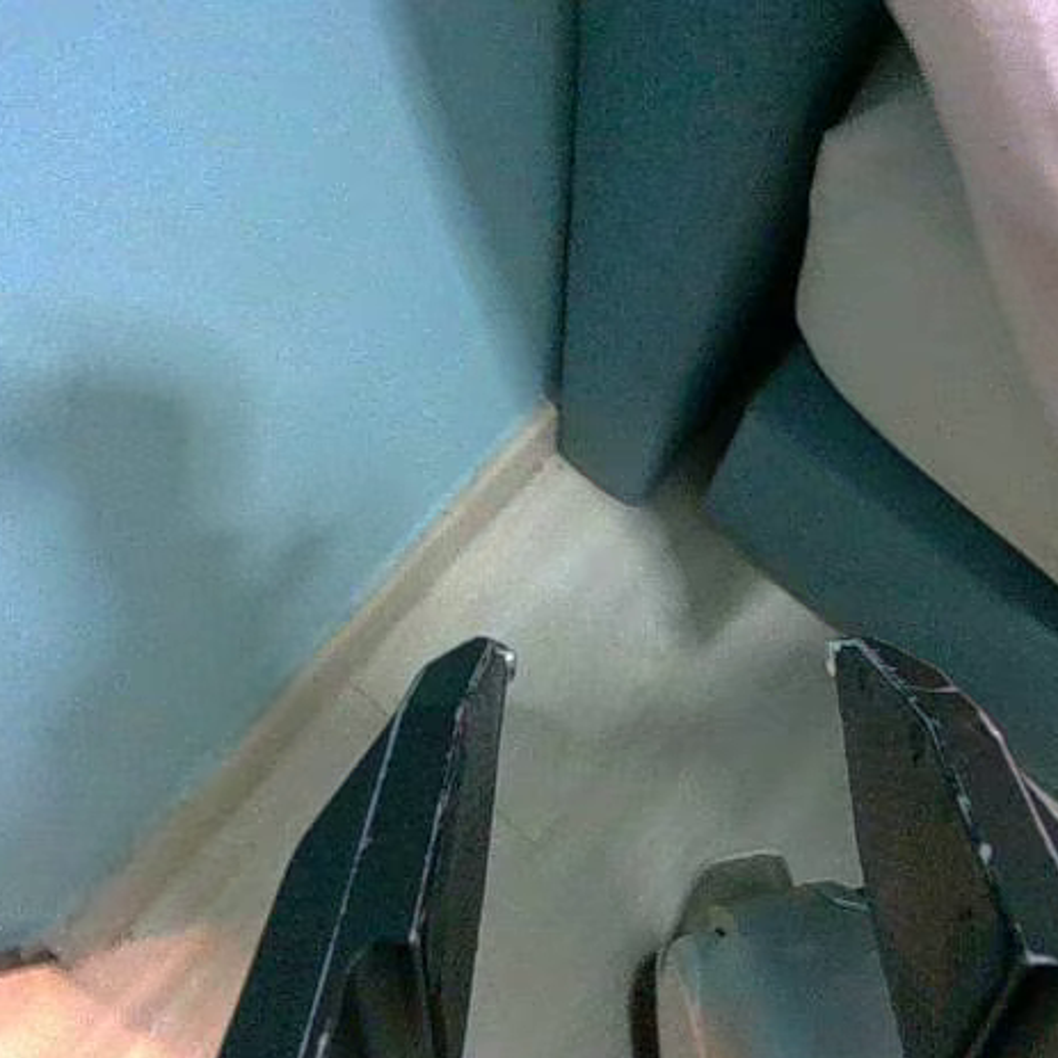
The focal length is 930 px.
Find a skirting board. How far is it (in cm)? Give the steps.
Position in the image: (110, 912)
Opposite edges: (62, 961), (554, 435)
Size in the image = sqrt((554 - 62)**2 + (961 - 435)**2) = 720 px
Real size ~ 46.1 cm
Distance from the camera = focal length * real size / size in the image = 930 * 46.1 / 720 = 59.5 cm
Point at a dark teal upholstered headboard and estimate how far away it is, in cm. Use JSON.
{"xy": [709, 101], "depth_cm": 31.8}
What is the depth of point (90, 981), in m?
0.577
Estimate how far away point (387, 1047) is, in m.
0.069
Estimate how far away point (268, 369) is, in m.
0.344
